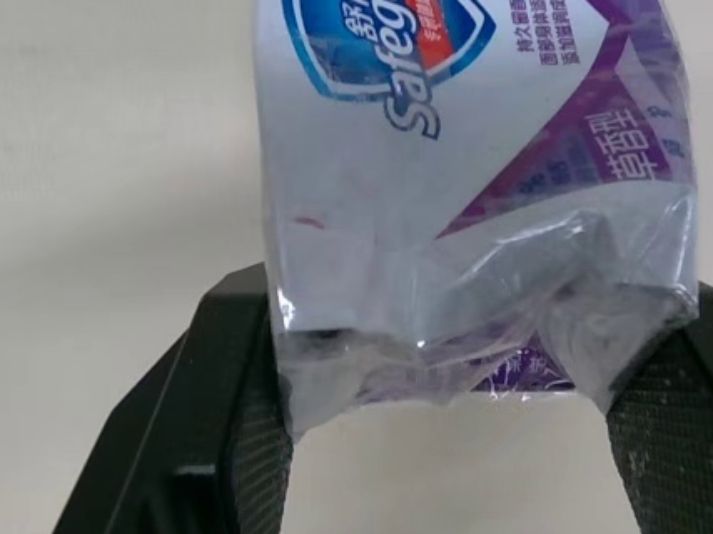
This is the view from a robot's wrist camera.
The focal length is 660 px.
Camera-to-point (483, 110) range?
77 mm
How much distance separates the camera from point (281, 439)?
80 mm
What's the range from the camera to point (413, 229)?
71 mm
Distance between point (513, 79) and point (655, 296) please
31 mm
Where along the depth axis is point (660, 321), counting from the camera?
70 mm
What's the camera's distance to point (585, 47)?
82 mm
Point (281, 439) to point (660, 321), how far?
46 mm
